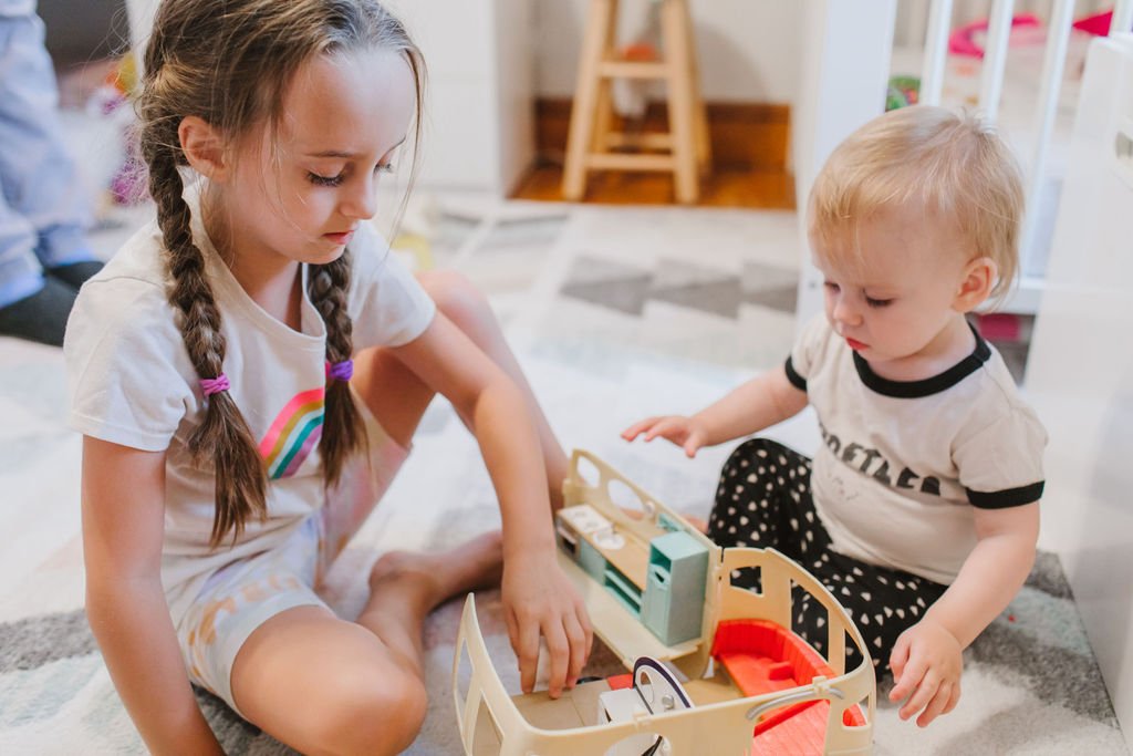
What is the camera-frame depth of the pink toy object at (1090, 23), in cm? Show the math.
Edge pixels: (1073, 28), (1112, 17)
Real span across the view ≈ 4.8 cm
Span in the image = sqrt((1112 - 1073)^2 + (28 - 17)^2) = 41 px
Focal length ≈ 1030 px
Depth = focal length * real span / span in the image = 1030 * 4.8 / 41 = 120.6 cm
